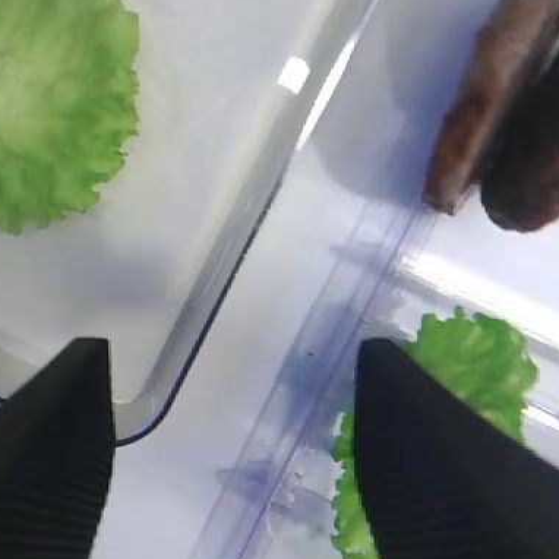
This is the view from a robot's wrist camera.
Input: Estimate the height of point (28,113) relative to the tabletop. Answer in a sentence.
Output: It's 0.021 metres up.
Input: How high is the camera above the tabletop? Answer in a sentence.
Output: It's 0.300 metres up.
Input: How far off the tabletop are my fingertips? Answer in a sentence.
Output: The tips are 0.180 metres up.
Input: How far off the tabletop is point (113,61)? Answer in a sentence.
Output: Its height is 0.020 metres.
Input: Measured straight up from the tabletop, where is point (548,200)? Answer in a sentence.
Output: Its height is 0.084 metres.
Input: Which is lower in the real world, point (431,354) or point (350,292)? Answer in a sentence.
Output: It's point (350,292).
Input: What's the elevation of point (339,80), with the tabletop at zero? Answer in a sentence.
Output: It's 0.000 metres up.
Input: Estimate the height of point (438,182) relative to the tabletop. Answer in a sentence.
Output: Its height is 0.069 metres.
